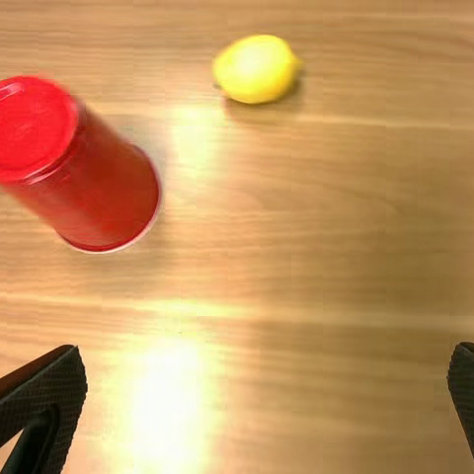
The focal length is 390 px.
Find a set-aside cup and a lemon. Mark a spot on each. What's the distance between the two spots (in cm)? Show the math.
Set-aside cup: at (62, 166), depth ≈ 20.6 cm
Lemon: at (255, 69), depth ≈ 29.3 cm
Gap in the image plane ≈ 13.5 cm
Depth gap = 29.3 − 20.6 = 8.7 cm
Straight-line distance = √(gap in the image plane² + depth gap²) = √(13.5² + 8.7²) = 16.1 cm
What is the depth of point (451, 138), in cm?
32.3
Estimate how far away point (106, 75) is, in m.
0.336
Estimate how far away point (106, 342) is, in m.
0.288
